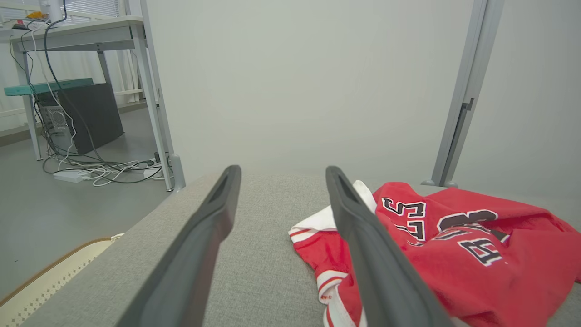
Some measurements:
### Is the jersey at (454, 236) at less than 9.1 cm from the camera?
no

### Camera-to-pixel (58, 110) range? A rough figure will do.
139 cm

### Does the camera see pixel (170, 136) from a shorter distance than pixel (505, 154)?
no

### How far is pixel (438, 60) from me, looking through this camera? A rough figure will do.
58 cm

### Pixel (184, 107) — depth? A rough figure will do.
82 cm

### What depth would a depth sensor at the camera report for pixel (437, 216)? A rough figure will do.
27 cm

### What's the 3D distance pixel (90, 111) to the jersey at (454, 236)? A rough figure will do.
209 cm

